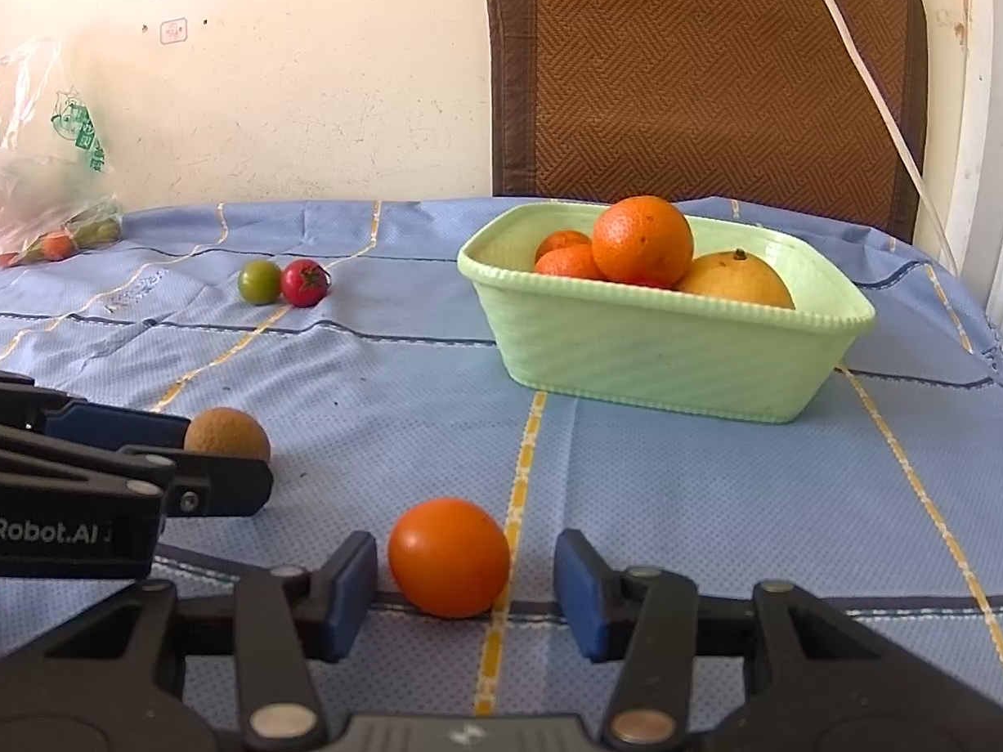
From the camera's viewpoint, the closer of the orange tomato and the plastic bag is the orange tomato.
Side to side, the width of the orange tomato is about 28 mm.
